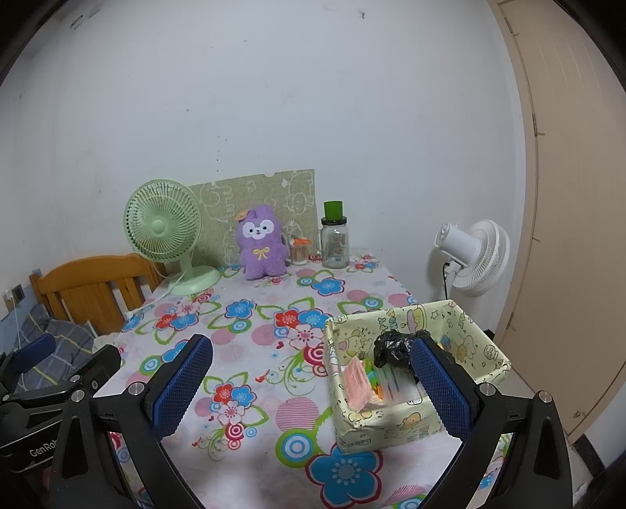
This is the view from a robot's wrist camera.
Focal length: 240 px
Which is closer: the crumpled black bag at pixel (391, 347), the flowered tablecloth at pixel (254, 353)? The crumpled black bag.
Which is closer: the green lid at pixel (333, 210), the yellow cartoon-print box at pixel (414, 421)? The yellow cartoon-print box.
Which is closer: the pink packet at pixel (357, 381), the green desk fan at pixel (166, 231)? The pink packet.
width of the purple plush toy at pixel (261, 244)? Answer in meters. 0.124m.
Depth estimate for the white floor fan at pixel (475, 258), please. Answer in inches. 27.2in.
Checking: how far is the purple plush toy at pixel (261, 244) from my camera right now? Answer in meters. 0.665m.
